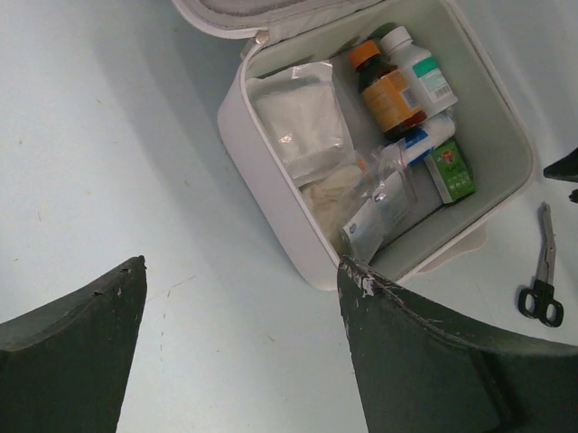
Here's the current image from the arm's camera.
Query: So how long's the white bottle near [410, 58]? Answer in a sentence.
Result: At its longest, the white bottle near [410, 58] measures roughly 0.100 m.
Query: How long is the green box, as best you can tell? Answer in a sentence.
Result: The longest visible dimension of the green box is 0.059 m.
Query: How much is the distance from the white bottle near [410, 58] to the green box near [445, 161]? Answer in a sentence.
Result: The segment joining the white bottle near [410, 58] and the green box near [445, 161] has a length of 0.115 m.
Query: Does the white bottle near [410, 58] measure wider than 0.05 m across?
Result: No.
